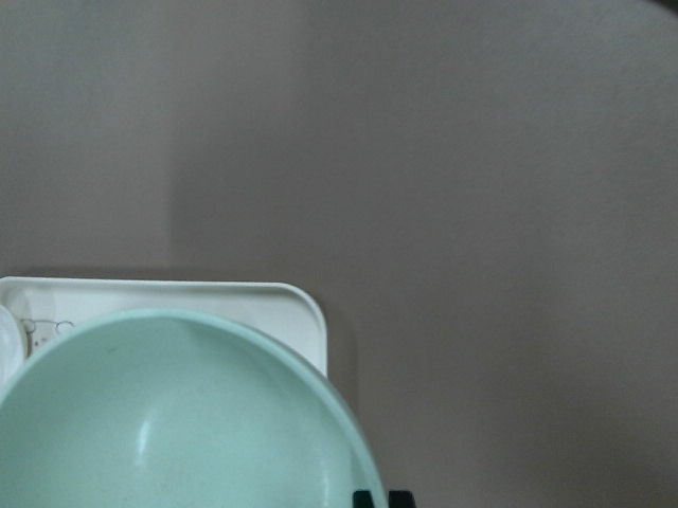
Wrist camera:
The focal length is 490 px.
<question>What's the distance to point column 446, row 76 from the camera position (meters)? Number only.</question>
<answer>0.299</answer>
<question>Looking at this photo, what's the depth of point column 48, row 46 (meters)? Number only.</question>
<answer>0.400</answer>
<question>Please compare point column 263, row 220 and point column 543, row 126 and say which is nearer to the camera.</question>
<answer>point column 543, row 126</answer>
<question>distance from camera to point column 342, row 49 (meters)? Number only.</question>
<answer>0.320</answer>
